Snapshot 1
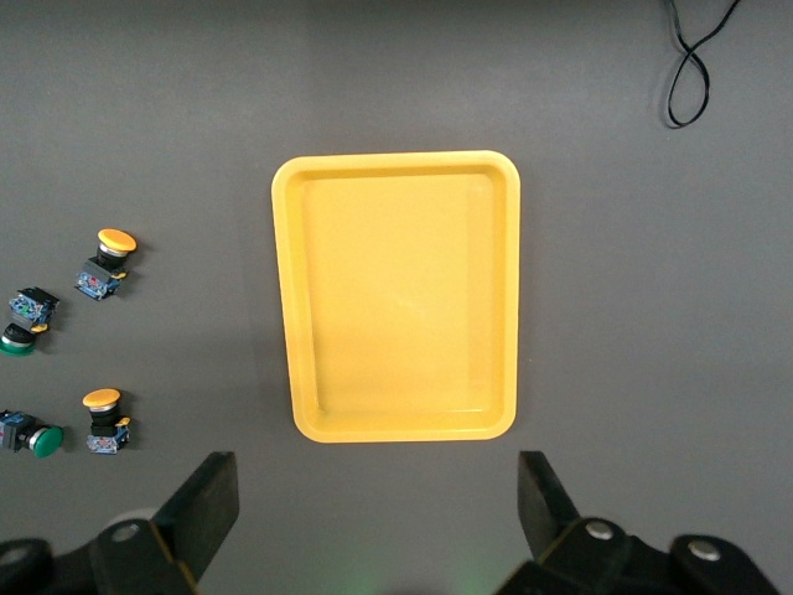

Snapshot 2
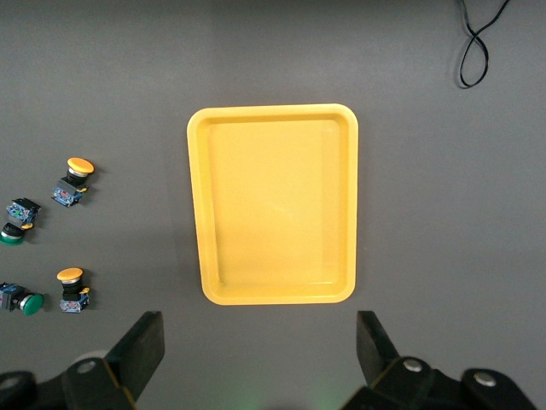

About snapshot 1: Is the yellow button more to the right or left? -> left
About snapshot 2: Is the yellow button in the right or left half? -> left
